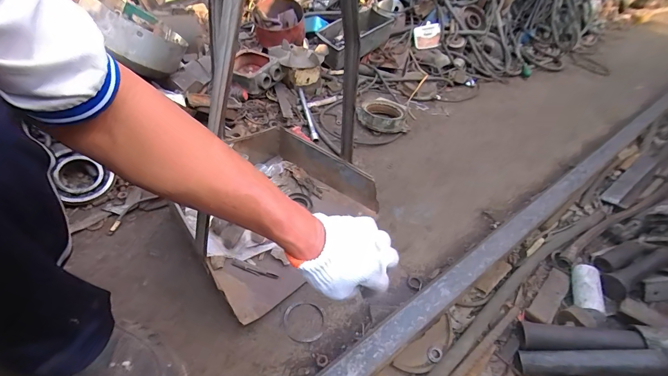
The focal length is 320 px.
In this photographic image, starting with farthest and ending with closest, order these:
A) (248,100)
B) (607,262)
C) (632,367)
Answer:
(248,100)
(607,262)
(632,367)

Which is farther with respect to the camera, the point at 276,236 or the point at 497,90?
the point at 497,90

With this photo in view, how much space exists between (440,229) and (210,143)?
54.0 centimetres

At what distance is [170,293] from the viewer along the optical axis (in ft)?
1.776

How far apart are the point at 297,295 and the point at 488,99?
979 millimetres

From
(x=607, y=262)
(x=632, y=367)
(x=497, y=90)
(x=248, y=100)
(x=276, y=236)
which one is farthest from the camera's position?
(x=497, y=90)

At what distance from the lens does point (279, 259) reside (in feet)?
1.975

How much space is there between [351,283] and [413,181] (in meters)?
0.502

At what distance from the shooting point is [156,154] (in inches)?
12.28

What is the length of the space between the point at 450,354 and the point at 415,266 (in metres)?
0.182

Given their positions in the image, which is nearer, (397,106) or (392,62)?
(397,106)

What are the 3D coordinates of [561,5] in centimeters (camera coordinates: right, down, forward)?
(106.1, -85.2, 149.9)

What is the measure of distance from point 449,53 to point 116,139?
123.7 cm

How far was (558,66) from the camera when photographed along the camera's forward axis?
4.653 ft

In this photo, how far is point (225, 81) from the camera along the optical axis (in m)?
0.373

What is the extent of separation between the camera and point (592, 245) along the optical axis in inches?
27.58

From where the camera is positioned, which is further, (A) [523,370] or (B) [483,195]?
(B) [483,195]

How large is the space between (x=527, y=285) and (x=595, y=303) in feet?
0.323

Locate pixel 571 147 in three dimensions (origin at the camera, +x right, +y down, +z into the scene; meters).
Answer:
(0.710, -0.121, 0.964)

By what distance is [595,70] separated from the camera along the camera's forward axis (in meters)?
1.512

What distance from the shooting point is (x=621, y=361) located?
1.467 ft

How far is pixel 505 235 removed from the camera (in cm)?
58.6

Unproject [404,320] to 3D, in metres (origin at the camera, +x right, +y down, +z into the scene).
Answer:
(0.099, 0.187, 0.453)
